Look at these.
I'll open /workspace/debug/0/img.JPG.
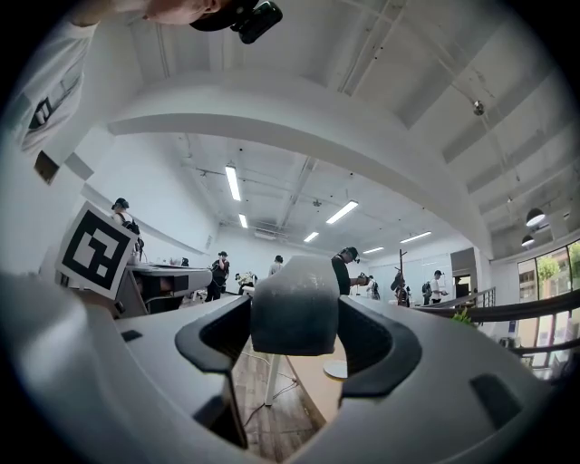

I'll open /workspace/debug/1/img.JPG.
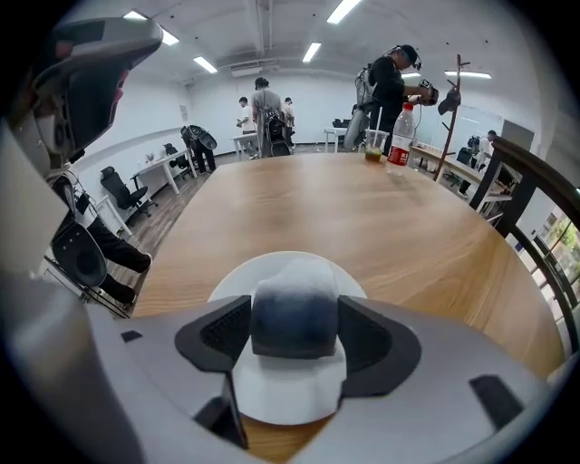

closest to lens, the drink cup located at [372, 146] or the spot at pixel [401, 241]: The spot at pixel [401, 241].
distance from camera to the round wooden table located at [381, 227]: 0.7 feet.
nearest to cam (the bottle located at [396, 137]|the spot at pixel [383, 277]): The spot at pixel [383, 277].
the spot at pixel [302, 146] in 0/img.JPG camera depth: 3.4 feet.
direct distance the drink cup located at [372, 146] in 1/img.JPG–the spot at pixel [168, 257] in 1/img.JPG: 2.3 feet.
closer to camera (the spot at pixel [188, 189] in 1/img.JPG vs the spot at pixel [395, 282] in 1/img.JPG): The spot at pixel [395, 282] in 1/img.JPG.
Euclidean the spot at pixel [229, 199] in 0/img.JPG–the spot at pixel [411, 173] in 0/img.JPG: 16.3 feet.
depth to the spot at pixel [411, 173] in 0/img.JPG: 3.8 feet.
